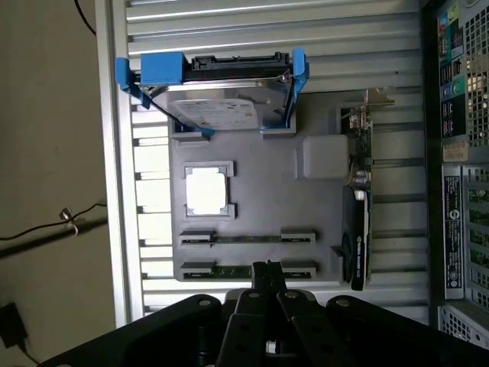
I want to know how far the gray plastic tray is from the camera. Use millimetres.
334 millimetres.
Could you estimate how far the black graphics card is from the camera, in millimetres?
260 millimetres.
